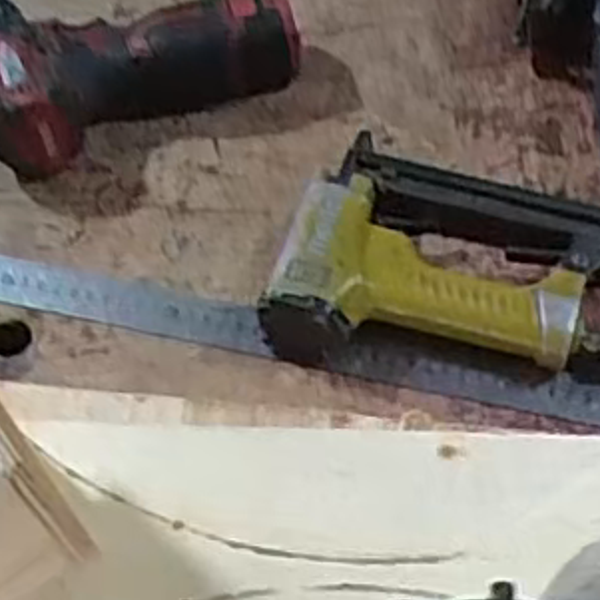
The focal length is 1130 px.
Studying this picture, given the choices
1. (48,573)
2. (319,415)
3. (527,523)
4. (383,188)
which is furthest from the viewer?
(383,188)

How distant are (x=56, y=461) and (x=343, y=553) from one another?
15.5cm

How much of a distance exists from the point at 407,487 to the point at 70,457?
0.173m

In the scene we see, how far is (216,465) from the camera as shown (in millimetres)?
570

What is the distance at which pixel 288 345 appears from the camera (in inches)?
24.80

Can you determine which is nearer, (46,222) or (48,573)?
(48,573)

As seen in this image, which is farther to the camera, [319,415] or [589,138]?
[589,138]

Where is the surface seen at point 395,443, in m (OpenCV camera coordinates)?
(0.049, 0.074, 0.573)

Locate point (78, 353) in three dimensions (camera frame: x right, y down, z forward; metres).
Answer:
(-0.126, 0.031, 0.651)

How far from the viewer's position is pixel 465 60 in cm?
74.2

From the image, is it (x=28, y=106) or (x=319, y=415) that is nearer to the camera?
(x=319, y=415)

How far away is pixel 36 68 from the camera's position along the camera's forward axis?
27.23 inches

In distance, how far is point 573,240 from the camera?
0.650 metres

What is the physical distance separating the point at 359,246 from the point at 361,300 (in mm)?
30

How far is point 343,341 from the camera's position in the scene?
627 millimetres

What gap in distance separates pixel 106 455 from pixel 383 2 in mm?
380

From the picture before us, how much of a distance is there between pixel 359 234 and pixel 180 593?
0.722 ft

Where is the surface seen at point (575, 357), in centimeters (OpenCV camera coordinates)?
(15.0, 3.1, 61.0)

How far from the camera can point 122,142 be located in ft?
2.392

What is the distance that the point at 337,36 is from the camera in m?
0.769

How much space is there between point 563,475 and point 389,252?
162mm

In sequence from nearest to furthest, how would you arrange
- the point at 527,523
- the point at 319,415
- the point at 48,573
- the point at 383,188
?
the point at 48,573
the point at 527,523
the point at 319,415
the point at 383,188

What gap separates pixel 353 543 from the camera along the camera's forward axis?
1.787 ft
